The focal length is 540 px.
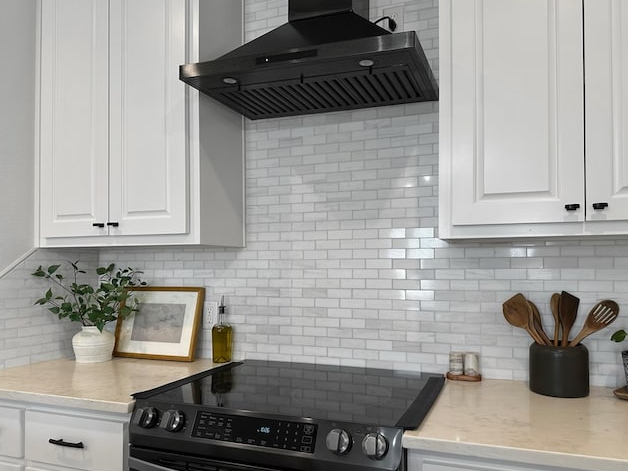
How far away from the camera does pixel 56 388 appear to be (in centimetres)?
190

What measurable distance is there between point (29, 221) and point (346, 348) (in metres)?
1.50

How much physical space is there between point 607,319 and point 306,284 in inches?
44.2

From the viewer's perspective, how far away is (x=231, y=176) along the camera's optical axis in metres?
2.31

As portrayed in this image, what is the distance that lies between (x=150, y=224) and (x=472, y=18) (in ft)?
4.55

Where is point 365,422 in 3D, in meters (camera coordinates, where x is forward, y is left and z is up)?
(1.44, -0.14, -0.50)

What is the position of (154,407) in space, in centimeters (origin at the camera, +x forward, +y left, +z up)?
(166, 50, -53)

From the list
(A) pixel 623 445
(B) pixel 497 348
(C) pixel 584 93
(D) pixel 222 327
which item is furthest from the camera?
(D) pixel 222 327

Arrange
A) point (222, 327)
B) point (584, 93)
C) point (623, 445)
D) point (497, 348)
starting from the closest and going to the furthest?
point (623, 445)
point (584, 93)
point (497, 348)
point (222, 327)

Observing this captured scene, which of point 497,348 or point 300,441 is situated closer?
point 300,441

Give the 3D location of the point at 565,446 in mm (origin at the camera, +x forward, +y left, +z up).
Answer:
(1283, -601, -504)

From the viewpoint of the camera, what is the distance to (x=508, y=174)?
1648 millimetres

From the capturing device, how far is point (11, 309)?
2.27m

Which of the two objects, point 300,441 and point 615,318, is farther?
point 615,318

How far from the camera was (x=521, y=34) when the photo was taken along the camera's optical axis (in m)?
1.65

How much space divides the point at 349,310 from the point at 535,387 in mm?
749

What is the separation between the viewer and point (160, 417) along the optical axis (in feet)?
5.40

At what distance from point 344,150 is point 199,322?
3.30 feet

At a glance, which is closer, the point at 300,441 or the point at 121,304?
the point at 300,441

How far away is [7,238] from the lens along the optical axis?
2.28m

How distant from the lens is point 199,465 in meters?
1.56

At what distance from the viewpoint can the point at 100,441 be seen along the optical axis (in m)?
1.76

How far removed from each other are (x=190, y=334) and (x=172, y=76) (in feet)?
3.62
